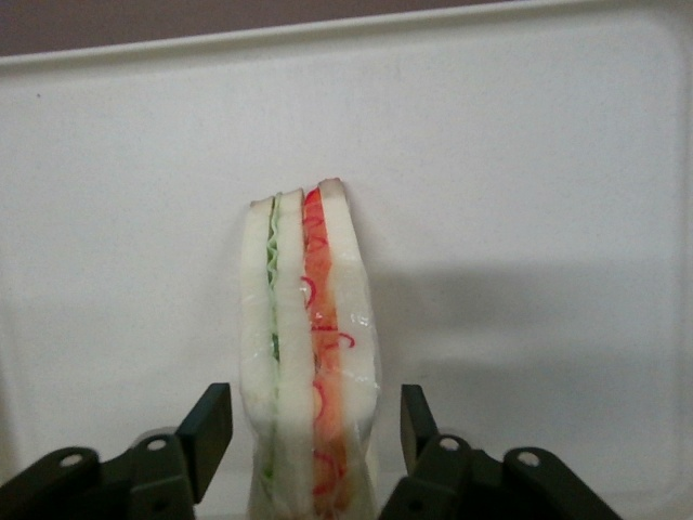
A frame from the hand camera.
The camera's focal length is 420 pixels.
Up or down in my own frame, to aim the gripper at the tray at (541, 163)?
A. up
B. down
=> A
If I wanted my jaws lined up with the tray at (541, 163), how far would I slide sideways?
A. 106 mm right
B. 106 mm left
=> A
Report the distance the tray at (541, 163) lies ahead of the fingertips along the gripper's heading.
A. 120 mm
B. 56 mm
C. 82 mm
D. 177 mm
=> B
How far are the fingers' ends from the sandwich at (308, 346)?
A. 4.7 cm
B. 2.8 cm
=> B
